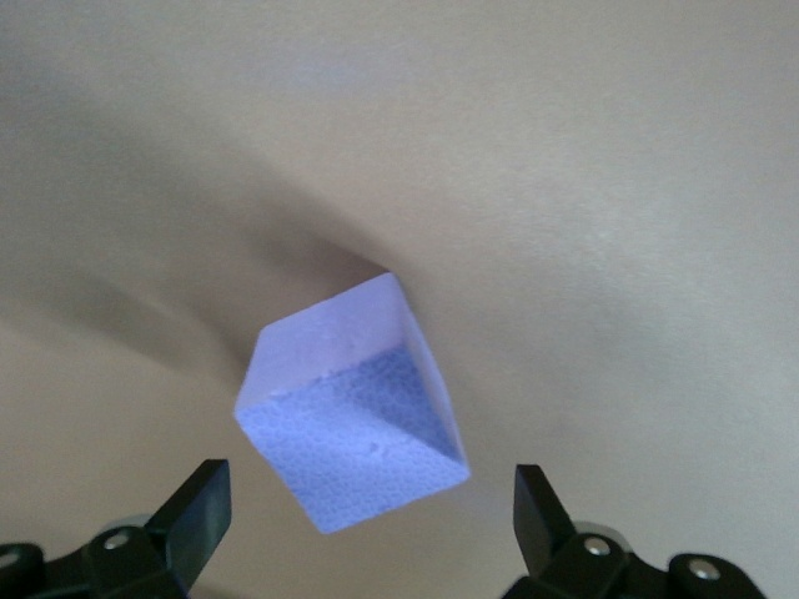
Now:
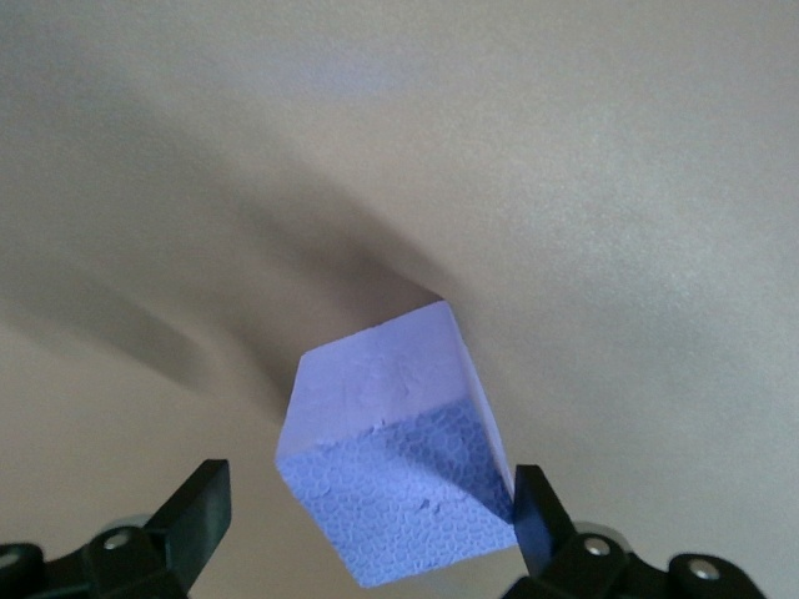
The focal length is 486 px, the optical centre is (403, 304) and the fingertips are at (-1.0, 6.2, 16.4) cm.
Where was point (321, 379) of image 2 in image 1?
[278, 346]
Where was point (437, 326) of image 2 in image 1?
[382, 292]
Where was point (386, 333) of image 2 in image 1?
[337, 303]
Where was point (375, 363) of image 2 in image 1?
[326, 328]
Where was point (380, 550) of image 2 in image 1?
[336, 495]
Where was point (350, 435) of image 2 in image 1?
[301, 385]
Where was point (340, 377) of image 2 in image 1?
[294, 342]
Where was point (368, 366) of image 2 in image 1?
[320, 330]
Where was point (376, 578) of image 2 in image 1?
[334, 523]
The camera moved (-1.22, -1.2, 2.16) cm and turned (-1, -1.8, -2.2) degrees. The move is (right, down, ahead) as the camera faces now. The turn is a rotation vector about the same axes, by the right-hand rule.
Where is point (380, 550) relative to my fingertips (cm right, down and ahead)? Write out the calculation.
Same point in image 1: (336, 495)
Lens distortion: small
Corrected for the turn = (336, 495) rotated by (1, 1.8, 2.2) degrees = (345, 482)
Parallax in y = 482 - 550 = -68 px
Pixels from centre = 482 - 304 = 178 px
Depth = (focal length · move down - pixels from centre · move ahead) / parallax = (486 · (-1.2) - 178 · 2.16) / (-68) = (-583.2 - 384.48) / (-68) = -967.68 / (-68) = 14.2 cm
Right of the camera = (x - centre x) · depth / focal length = (380 - 403) · 14.2 / 486 = -0.7 cm
Down from the camera = (y - centre y) · depth / focal length = (550 - 304) · 14.2 / 486 = 7.2 cm
Offset = (right, down, depth) - fingertips = (-0.7, 7.2, 14.2) - (-1.0, 6.2, 16.4) = (0.3, 1.0, -2.2) cm
Would closing now pinch that exact spot? yes
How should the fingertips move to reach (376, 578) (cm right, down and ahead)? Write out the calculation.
Same point in image 1: (334, 523)
Lens distortion: small
Corrected for the turn = (334, 523) rotated by (1, 1.8, 2.2) degrees = (342, 510)
Parallax in y = 510 - 578 = -68 px
Pixels from centre = 510 - 304 = 206 px
Depth = (focal length · move down - pixels from centre · move ahead) / parallax = (486 · (-1.2) - 206 · 2.16) / (-68) = (-583.2 - 444.96) / (-68) = -1028.16 / (-68) = 15.1 cm
Right of the camera = (x - centre x) · depth / focal length = (376 - 403) · 15.1 / 486 = -0.8 cm
Down from the camera = (y - centre y) · depth / focal length = (578 - 304) · 15.1 / 486 = 8.5 cm
Offset = (right, down, depth) - fingertips = (-0.8, 8.5, 15.1) - (-1.0, 6.2, 16.4) = (0.2, 2.3, -1.3) cm
Would closing now pinch that exact spot? no
